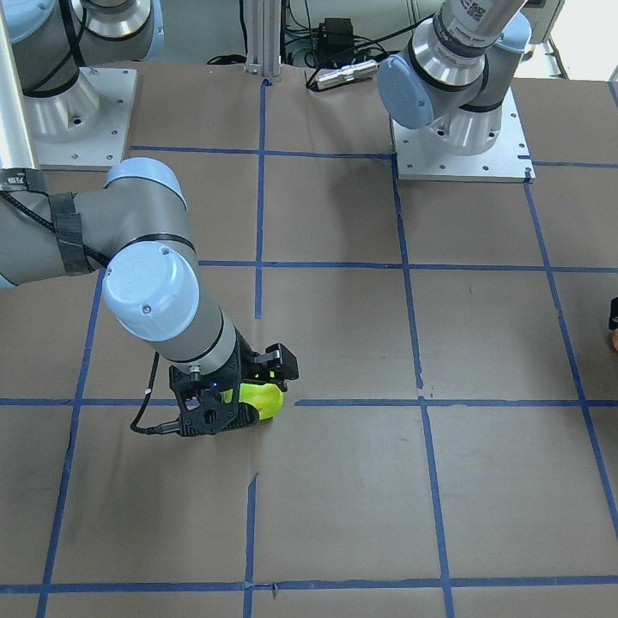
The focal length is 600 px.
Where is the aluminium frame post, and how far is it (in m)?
(262, 17), 1.088 m
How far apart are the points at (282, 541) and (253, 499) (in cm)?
6.6
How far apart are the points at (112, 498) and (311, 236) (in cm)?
50.3
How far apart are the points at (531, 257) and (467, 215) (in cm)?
12.9
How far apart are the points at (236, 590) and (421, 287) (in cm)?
51.9
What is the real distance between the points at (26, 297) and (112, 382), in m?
0.202
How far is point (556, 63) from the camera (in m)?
2.248
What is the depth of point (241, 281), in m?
0.948
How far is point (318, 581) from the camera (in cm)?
74.1
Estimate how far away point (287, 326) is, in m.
0.916
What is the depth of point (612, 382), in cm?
89.8
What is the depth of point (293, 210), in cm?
103.1
